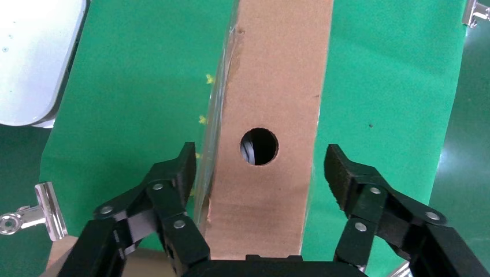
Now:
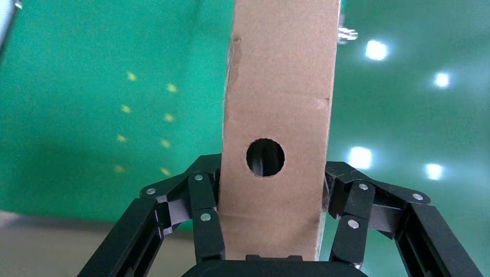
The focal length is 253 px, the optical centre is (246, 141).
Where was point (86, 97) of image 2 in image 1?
[156, 104]
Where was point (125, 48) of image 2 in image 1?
[199, 42]
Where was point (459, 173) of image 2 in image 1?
out of view
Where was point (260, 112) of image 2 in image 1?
moved
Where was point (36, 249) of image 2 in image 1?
out of view
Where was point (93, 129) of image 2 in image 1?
[163, 143]
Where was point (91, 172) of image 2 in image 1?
hidden
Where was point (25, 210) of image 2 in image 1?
hidden
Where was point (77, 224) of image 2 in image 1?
[145, 255]
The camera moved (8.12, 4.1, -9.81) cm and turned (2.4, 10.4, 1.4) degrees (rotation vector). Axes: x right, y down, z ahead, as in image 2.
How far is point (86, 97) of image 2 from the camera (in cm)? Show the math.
Match in image 1: (156, 104)
Lens distortion: small
With the camera's turn undone = (156, 104) rotated by (-2.4, -10.4, -1.4) degrees = (100, 115)
Disparity in y = 115 − 97 = 18 px
Pixels from centre = 115 − 141 = -26 px
Depth = (focal length × move down − pixels from centre × move ahead) ÷ disparity = (253 × 4.1 − (-26) × (-9.81)) ÷ 18 = (1037.3 − 255.06) ÷ 18 = 782.24 ÷ 18 = 43.5 cm
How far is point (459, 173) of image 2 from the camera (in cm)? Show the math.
Match in image 1: out of view, so can't triangulate
Depth by eye ≈ 66.6 cm
